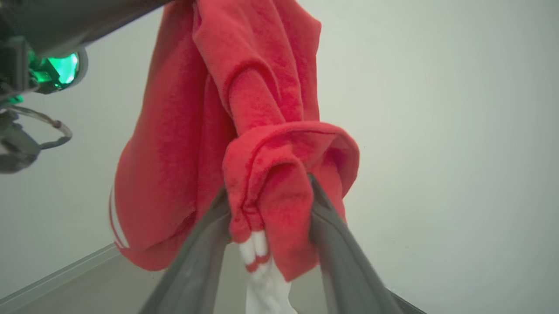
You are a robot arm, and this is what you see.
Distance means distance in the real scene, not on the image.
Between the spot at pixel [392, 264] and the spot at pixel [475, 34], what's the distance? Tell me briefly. 511 mm or so.
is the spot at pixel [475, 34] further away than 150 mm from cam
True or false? True
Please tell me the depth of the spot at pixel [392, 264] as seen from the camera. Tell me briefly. Around 547 mm.
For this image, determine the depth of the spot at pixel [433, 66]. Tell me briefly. Around 361 mm.
